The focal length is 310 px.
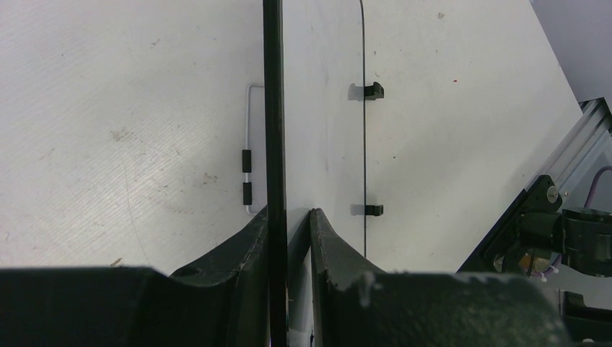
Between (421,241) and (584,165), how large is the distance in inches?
15.94

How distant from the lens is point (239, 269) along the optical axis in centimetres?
7.5

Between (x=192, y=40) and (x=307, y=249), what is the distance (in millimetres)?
296

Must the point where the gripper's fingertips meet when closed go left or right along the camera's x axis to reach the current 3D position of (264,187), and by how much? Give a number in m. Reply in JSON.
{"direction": "left", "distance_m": 0.042}

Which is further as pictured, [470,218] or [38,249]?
[470,218]

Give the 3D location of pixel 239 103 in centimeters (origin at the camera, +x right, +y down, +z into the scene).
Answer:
(-7.4, -8.4, 35.5)

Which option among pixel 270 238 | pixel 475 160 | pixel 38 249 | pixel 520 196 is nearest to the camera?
pixel 270 238

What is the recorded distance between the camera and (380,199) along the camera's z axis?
428 mm

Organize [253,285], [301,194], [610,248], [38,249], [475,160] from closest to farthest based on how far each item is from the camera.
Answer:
1. [253,285]
2. [301,194]
3. [38,249]
4. [610,248]
5. [475,160]

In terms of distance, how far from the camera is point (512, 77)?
1.680ft

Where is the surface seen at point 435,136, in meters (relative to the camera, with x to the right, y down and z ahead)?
(0.193, -0.061, 0.458)

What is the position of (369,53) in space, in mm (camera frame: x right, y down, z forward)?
(87, -165, 415)

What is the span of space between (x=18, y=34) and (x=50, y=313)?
0.374 m

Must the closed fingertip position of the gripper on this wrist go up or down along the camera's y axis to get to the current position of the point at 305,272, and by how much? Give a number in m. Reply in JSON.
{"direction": "down", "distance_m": 0.022}

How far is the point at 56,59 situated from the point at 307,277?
0.326m

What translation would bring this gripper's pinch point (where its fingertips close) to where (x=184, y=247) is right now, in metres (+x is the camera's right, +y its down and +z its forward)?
(-0.126, 0.059, 0.190)

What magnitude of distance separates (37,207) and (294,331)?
12.11 inches

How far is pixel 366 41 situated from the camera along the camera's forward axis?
16.24 inches

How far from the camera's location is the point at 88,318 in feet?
0.103

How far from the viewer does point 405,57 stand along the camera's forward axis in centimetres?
43.5

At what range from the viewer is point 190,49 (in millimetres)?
335

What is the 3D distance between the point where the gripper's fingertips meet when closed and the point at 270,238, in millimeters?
43

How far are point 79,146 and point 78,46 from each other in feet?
0.316

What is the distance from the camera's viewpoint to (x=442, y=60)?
0.459 metres

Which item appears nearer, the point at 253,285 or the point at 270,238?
the point at 253,285

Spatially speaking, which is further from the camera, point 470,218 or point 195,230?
point 470,218

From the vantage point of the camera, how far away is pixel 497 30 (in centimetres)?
49.7
